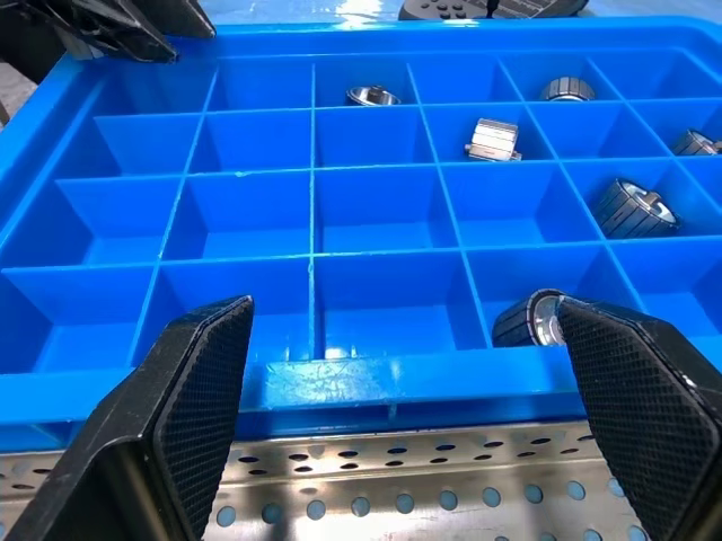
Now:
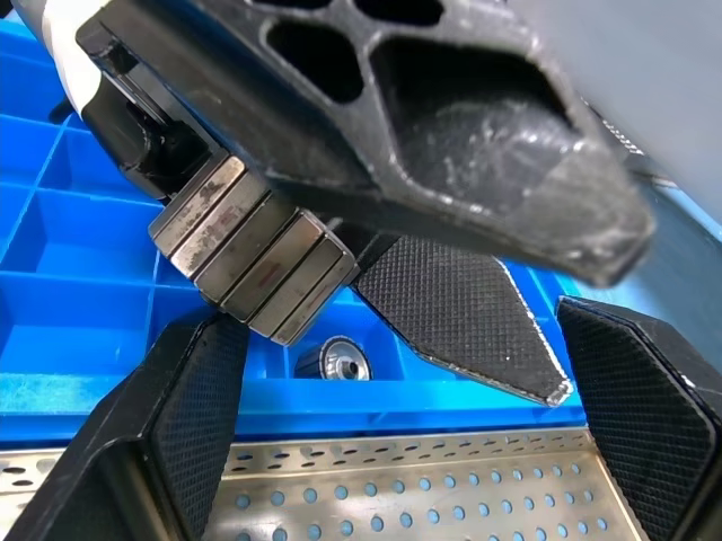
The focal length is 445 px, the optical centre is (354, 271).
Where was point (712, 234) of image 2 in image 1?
out of view
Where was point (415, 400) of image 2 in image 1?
hidden
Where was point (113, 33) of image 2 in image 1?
out of view
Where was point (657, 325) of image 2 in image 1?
on the gripper
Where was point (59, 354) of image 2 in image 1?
hidden
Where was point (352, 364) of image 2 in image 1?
hidden
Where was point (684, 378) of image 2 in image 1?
on the gripper
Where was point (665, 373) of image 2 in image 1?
on the gripper
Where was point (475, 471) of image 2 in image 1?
out of view
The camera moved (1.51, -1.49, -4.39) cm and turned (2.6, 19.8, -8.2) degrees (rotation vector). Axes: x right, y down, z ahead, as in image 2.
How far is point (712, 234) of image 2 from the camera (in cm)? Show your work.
Match in image 1: out of view, so can't triangulate
Estimated depth ~ 56.0 cm
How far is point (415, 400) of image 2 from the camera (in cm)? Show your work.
Match in image 1: hidden, so can't triangulate
Estimated depth ~ 18.1 cm
